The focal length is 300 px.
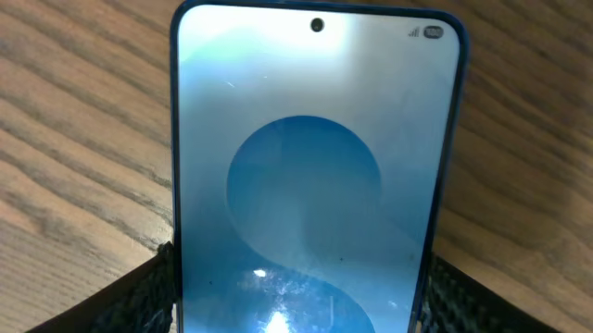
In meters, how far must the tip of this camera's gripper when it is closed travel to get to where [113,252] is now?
0.06

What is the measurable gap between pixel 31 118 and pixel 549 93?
0.15m

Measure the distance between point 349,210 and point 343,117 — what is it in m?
0.03

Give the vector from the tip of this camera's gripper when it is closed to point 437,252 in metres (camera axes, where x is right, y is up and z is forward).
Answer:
(0.045, 0.006, 0.000)

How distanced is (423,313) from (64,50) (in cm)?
13.4

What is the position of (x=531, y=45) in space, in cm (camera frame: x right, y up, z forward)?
(6.3, 3.3, 8.1)

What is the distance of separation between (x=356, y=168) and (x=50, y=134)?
0.09 meters

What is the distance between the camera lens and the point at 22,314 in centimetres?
10.7

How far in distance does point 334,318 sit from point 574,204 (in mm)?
80

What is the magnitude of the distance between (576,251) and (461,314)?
0.05 metres

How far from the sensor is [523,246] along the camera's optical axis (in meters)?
0.09

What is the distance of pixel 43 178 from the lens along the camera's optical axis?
0.10 meters

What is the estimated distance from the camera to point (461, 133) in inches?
3.42

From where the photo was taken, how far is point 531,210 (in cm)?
9.1

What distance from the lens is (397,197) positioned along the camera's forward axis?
0.08 m

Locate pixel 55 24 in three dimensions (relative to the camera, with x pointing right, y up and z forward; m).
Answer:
(-0.069, 0.041, 0.085)

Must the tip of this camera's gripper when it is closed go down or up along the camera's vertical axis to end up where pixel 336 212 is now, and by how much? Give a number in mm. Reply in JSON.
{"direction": "up", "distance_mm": 21}

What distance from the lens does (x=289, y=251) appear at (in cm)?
8.7

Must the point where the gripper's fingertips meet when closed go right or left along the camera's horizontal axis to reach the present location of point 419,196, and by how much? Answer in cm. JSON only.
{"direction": "right", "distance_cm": 3.4}

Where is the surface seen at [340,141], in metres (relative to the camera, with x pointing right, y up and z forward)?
(0.011, 0.007, 0.080)

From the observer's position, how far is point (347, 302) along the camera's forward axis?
0.09 m

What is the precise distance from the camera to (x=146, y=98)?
88 mm
